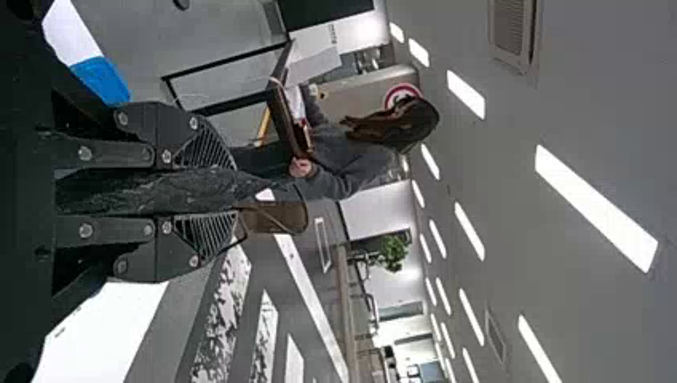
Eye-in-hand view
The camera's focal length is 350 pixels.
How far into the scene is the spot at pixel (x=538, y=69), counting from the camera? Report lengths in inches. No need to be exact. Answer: Around 116 in.
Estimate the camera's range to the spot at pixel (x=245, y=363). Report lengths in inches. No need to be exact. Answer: It's about 99 in away.
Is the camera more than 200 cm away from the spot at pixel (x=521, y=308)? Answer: Yep
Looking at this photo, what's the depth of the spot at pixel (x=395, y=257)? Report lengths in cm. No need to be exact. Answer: Estimated at 936 cm.
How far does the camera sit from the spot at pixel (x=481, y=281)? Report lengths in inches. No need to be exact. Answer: About 232 in.
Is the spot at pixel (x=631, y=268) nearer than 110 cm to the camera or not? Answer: Nope
